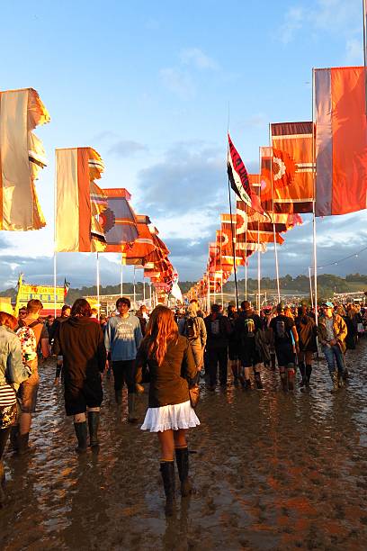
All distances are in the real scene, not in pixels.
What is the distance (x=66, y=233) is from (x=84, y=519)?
14.9m

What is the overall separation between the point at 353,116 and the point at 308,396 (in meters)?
8.90

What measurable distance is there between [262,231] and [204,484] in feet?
76.2

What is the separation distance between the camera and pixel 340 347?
36.8 feet

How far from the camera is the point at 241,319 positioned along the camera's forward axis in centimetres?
1194

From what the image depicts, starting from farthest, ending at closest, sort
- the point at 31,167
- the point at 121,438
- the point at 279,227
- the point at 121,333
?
1. the point at 279,227
2. the point at 31,167
3. the point at 121,333
4. the point at 121,438

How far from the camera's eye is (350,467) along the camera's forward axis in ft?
18.7

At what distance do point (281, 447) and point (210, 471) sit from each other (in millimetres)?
1280

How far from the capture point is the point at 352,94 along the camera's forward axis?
1534 centimetres

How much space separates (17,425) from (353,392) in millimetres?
6947

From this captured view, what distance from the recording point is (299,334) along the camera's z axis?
39.5 feet

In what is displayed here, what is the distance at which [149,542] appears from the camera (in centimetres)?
397

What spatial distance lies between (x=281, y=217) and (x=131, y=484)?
62.6 ft

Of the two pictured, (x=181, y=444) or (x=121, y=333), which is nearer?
(x=181, y=444)

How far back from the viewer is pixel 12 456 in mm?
6645

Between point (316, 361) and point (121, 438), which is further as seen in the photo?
point (316, 361)

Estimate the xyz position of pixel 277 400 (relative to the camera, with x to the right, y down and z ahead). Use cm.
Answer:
(180, 238, 1012)

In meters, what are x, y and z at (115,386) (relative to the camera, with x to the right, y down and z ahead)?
(-1.19, 1.95, 9.30)

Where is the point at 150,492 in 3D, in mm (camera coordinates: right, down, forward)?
(-317, 2094, 5102)

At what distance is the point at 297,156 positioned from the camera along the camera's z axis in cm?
1916

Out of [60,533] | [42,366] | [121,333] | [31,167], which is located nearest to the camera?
[60,533]

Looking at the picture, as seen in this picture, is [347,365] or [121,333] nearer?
[121,333]

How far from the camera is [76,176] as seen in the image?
18641 millimetres
